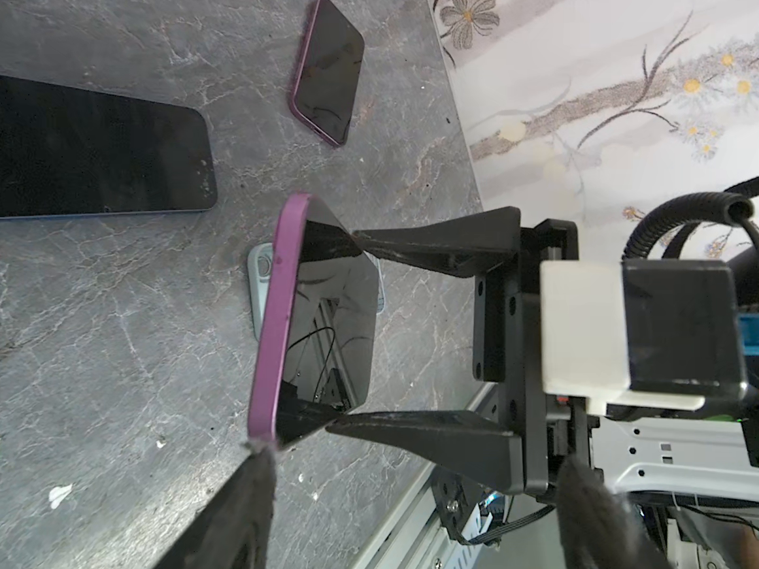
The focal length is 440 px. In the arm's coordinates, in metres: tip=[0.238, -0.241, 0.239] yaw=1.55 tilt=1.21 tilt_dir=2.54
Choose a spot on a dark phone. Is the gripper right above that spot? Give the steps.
Dark phone: pixel (20, 149)
Going straight down, the gripper lands at: (21, 457)
Offset right in the image ~ -0.045 m
Offset up in the image ~ 0.135 m
Image right, in the arm's axes = (cos(yaw), sin(yaw)) = (cos(1.55), sin(1.55)) = (0.021, 1.000)
Image up, in the arm's axes = (-sin(yaw), cos(yaw)) = (-1.000, 0.021)
Move = offset right * image right + offset up * image up = -0.045 * (0.021, 1.000) + 0.135 * (-1.000, 0.021) = (-0.136, -0.042) m
Goal = tip + move = (0.238, -0.241) + (-0.136, -0.042) = (0.102, -0.283) m
Length of the move = sqrt((-0.136)**2 + (-0.042)**2) = 0.142 m
Lined up (within 0.02 m)? 0.142 >= 0.02, so no
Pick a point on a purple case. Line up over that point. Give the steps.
Purple case: pixel (291, 228)
Going straight down, the gripper lands at: (21, 457)
Offset right in the image ~ -0.012 m (as if seen from straight overhead; perspective puts the point's pixel right of the landing spot)
Offset up in the image ~ 0.059 m
Image right, in the arm's axes = (cos(yaw), sin(yaw)) = (cos(1.55), sin(1.55)) = (0.021, 1.000)
Image up, in the arm's axes = (-sin(yaw), cos(yaw)) = (-1.000, 0.021)
Move = offset right * image right + offset up * image up = -0.012 * (0.021, 1.000) + 0.059 * (-1.000, 0.021) = (-0.059, -0.011) m
Goal = tip + move = (0.238, -0.241) + (-0.059, -0.011) = (0.179, -0.252) m
Length of the move = sqrt((-0.059)**2 + (-0.011)**2) = 0.060 m
Lined up already (within 0.02 m)? 0.060 >= 0.02, so no
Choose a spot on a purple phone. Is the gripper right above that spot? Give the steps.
Purple phone: pixel (321, 102)
Going straight down, the gripper lands at: (21, 457)
Offset right in the image ~ 0.147 m
Offset up in the image ~ 0.287 m
Image right, in the arm's axes = (cos(yaw), sin(yaw)) = (cos(1.55), sin(1.55)) = (0.021, 1.000)
Image up, in the arm's axes = (-sin(yaw), cos(yaw)) = (-1.000, 0.021)
Move = offset right * image right + offset up * image up = 0.147 * (0.021, 1.000) + 0.287 * (-1.000, 0.021) = (-0.284, 0.153) m
Goal = tip + move = (0.238, -0.241) + (-0.284, 0.153) = (-0.046, -0.088) m
Length of the move = sqrt((-0.284)**2 + 0.153**2) = 0.323 m
Lined up (within 0.02 m)? 0.323 >= 0.02, so no
